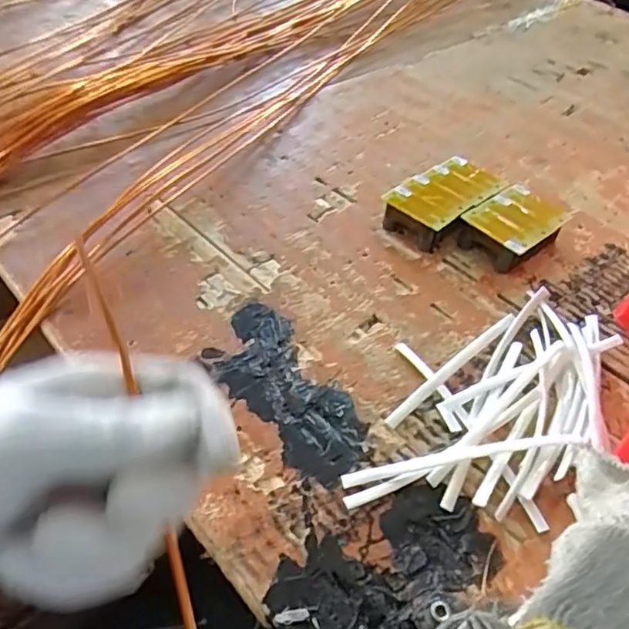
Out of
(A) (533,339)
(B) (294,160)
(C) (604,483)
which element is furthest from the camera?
(B) (294,160)

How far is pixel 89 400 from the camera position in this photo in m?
0.234

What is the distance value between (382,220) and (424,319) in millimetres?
144

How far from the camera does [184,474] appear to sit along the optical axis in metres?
0.230

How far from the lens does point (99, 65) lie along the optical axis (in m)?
0.799

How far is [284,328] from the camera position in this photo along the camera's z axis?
19.17 inches

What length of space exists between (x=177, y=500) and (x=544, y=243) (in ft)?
1.620

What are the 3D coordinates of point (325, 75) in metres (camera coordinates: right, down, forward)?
(0.016, -0.350, 0.845)

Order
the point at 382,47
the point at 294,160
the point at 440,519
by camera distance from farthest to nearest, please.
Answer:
the point at 382,47 → the point at 294,160 → the point at 440,519

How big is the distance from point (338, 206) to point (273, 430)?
294mm

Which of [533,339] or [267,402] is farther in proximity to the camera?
[533,339]

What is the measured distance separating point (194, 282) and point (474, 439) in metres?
0.274

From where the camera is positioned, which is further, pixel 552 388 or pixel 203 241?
pixel 203 241

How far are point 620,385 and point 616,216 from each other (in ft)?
0.844

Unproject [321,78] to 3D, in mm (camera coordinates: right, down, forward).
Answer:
(9, -342, 836)

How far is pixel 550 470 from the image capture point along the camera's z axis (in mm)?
400

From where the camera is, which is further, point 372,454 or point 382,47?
point 382,47

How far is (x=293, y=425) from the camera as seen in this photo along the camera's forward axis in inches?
16.72

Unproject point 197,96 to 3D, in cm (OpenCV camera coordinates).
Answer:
(-15.8, -29.4, 78.1)

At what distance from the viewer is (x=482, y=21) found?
106.9 cm

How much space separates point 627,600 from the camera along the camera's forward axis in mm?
242

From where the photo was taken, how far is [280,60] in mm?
874

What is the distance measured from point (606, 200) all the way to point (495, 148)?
15.3 centimetres
